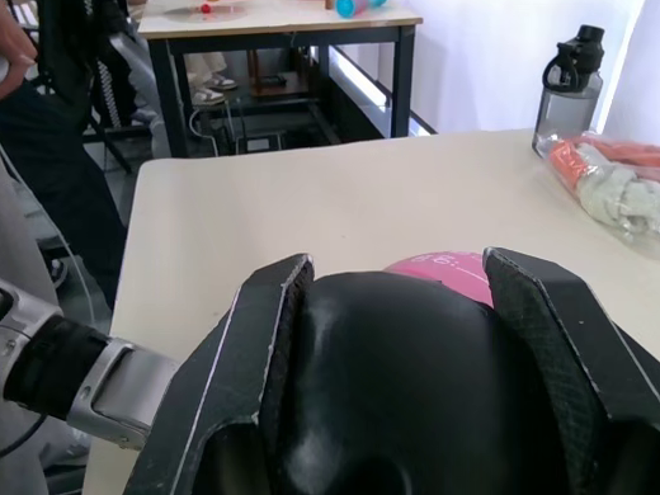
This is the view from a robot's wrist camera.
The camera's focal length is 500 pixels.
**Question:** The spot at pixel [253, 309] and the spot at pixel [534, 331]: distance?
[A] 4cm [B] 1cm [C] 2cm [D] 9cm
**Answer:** A

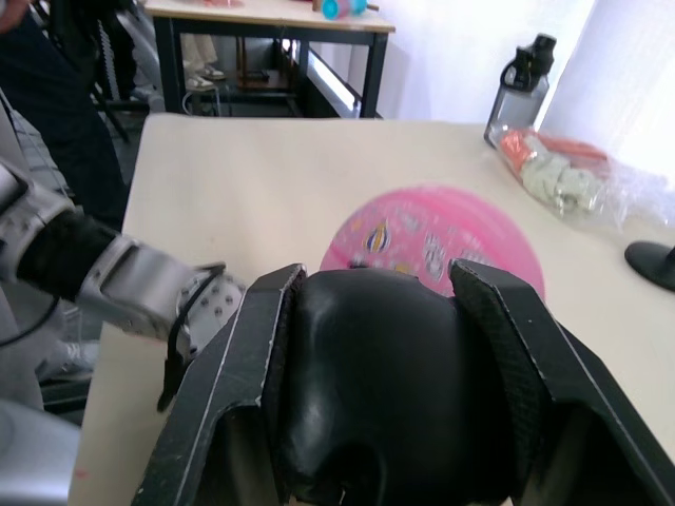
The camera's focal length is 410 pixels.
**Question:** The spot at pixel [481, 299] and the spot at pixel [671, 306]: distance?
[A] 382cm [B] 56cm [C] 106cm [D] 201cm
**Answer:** B

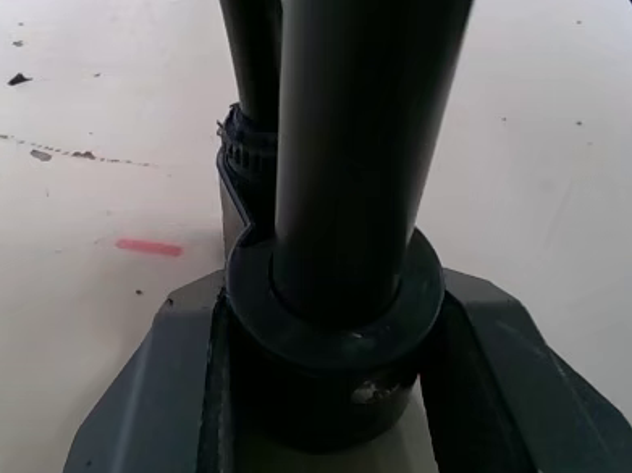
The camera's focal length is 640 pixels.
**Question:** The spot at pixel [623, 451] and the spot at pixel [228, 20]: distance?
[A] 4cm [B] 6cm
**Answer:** B

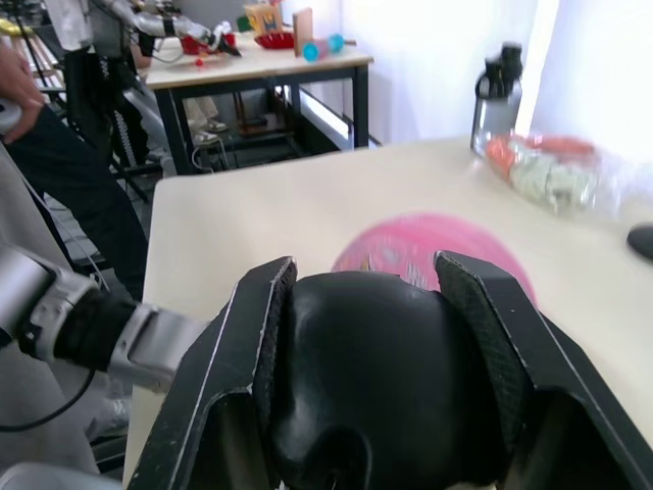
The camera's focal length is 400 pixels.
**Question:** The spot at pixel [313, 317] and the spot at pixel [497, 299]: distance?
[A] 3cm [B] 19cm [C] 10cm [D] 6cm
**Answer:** A

